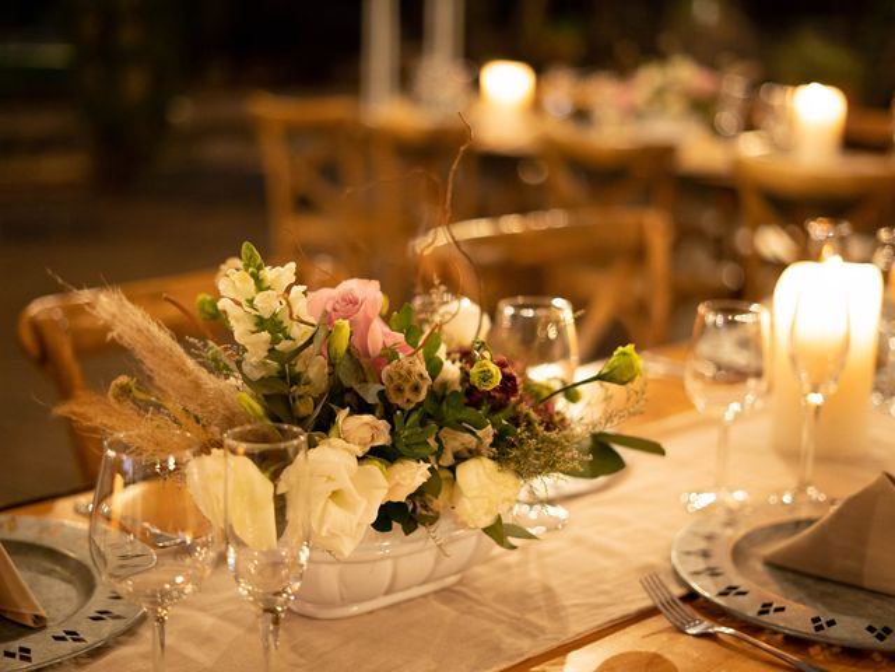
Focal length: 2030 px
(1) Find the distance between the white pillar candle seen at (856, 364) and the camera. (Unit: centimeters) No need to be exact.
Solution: around 188 cm
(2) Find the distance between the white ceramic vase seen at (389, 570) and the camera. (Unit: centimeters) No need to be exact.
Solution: around 152 cm
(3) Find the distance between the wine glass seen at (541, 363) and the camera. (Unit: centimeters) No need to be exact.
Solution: around 175 cm
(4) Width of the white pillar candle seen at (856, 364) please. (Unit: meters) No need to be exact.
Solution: around 0.09 m
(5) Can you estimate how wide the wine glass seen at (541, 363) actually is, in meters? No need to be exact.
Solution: around 0.07 m
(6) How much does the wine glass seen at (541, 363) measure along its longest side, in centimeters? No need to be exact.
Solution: around 20 cm
